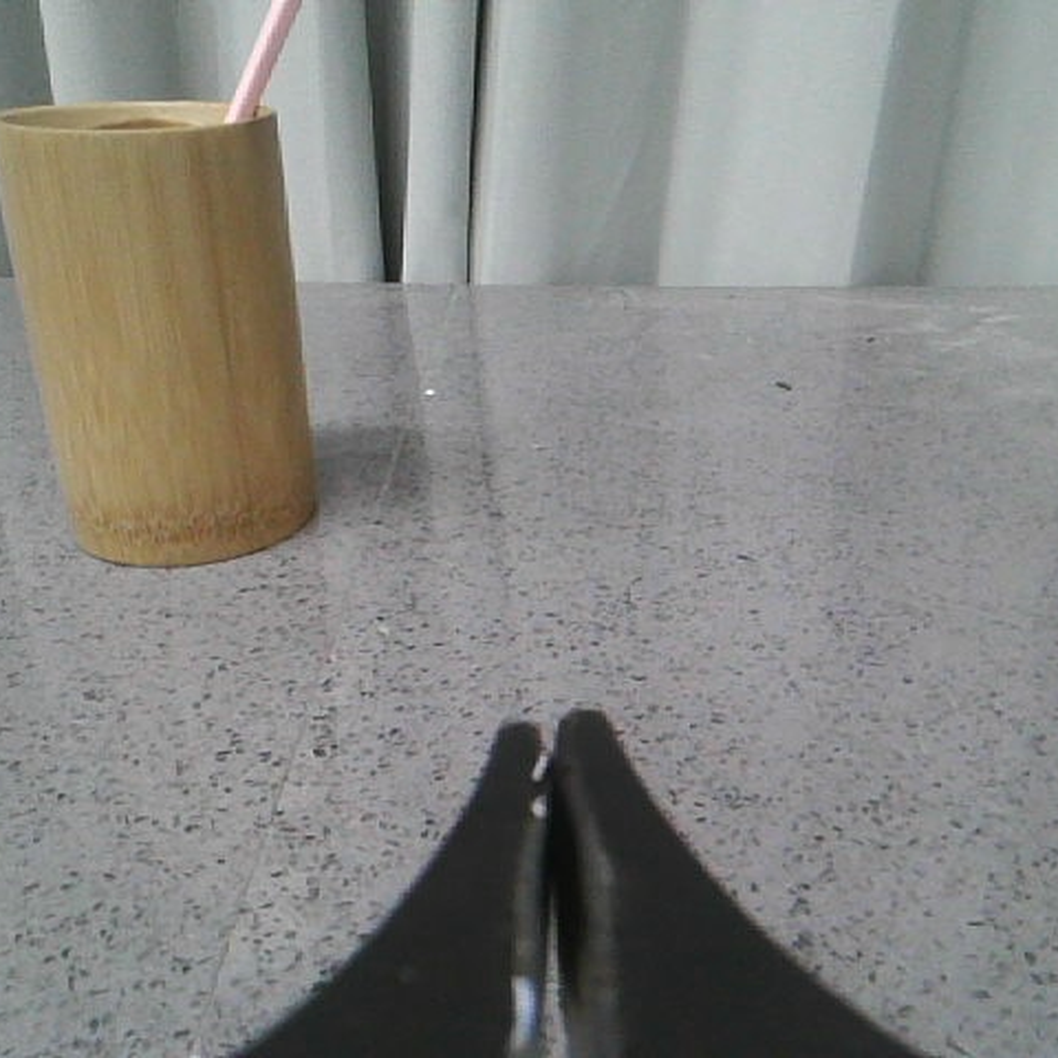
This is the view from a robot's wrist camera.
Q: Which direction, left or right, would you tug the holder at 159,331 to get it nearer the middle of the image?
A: right
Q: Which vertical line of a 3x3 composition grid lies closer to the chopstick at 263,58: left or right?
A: left
